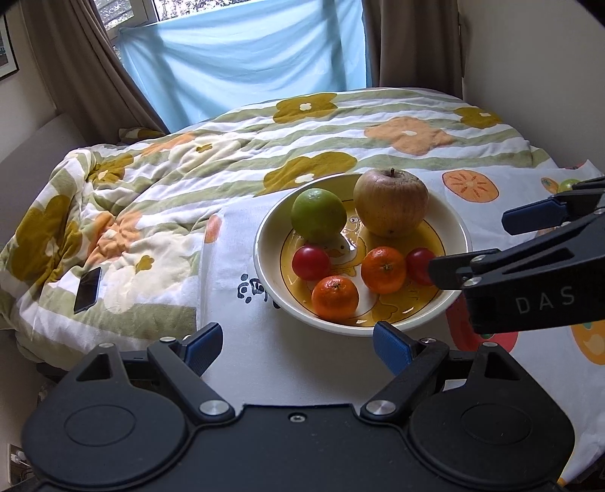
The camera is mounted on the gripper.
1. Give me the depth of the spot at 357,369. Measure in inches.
Depth: 7.9 inches.
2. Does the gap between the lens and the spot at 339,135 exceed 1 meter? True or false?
false
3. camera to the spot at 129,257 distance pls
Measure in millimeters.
Roughly 639 millimeters.
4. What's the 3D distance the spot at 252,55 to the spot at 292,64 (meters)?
Around 0.220 meters, point to point.
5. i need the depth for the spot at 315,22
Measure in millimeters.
I'd estimate 1061 millimeters.
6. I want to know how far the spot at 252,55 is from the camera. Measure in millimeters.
1168 millimeters from the camera.
